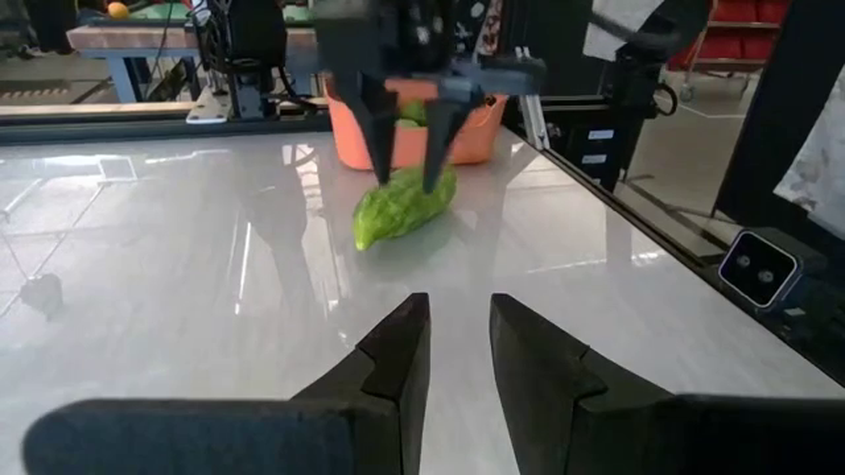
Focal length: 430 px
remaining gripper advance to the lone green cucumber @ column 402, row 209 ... 23.3 cm
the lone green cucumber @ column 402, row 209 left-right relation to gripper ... left
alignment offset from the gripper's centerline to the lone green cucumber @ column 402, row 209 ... left: 2.9 cm, down: 3.7 cm
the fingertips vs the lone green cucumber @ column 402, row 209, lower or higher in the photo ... lower
